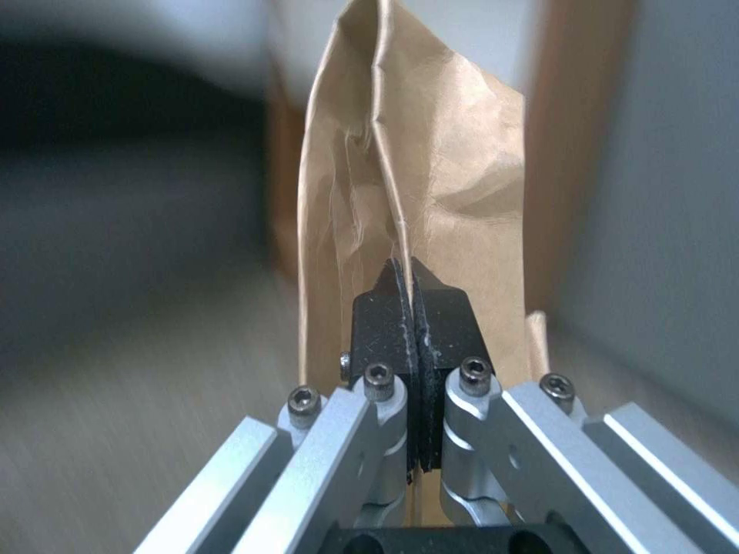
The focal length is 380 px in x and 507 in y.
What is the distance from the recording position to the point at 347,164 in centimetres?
17.1

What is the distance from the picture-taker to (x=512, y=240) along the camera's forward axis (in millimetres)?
169

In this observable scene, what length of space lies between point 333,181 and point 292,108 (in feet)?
1.49

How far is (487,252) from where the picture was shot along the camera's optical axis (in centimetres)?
16.7

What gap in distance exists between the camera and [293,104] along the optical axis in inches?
22.58

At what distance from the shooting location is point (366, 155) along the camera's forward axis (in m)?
0.17

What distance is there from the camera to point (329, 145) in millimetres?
168

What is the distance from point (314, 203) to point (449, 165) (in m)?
0.06

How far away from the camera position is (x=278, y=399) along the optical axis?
44.5 centimetres

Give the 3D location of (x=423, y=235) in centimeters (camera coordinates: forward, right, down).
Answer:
(16.4, 2.4, -1.4)

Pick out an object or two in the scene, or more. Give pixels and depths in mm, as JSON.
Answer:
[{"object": "paper bag", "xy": [432, 178], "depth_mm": 169}]

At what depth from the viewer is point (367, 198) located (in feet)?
0.56

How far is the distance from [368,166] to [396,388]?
0.10 metres

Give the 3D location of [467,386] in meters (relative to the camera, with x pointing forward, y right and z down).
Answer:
(0.089, 0.023, 0.019)

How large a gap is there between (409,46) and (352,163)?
4.6 cm
